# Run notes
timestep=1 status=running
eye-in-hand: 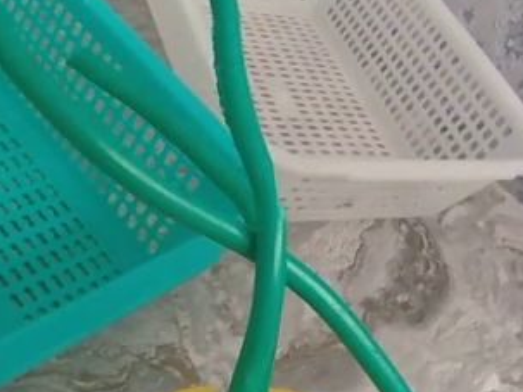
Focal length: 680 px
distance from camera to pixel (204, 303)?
approx. 16.8 inches

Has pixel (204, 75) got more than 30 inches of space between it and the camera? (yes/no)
no

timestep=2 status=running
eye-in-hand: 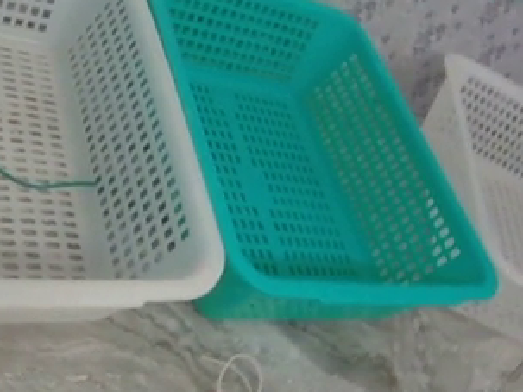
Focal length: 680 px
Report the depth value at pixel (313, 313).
approx. 21.6 inches

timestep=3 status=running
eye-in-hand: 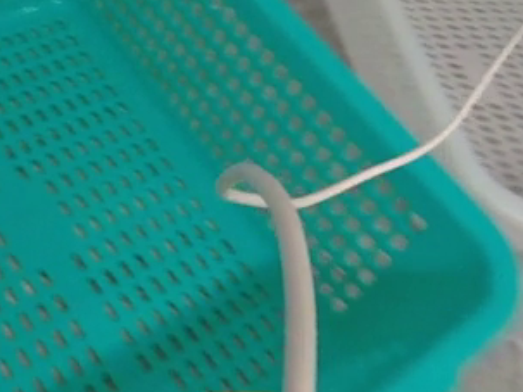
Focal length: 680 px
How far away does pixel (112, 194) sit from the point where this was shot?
approx. 14.2 inches

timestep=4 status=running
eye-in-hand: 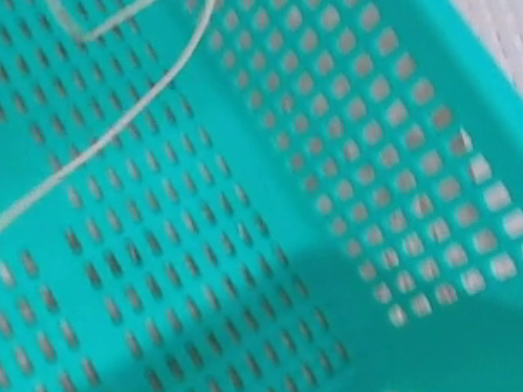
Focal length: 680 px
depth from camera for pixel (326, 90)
approx. 10.1 inches

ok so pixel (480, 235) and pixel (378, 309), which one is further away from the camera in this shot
pixel (378, 309)

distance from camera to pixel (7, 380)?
approx. 9.1 inches

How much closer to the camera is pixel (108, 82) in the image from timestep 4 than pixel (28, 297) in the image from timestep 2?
1.9 inches

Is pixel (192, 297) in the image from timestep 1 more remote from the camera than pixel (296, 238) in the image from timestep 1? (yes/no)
no

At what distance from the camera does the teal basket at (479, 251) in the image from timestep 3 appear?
approx. 10.6 inches

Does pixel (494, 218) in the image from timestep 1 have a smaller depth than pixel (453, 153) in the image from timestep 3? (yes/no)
no

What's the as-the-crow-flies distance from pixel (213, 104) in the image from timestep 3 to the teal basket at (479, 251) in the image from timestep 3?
approx. 6.3 inches

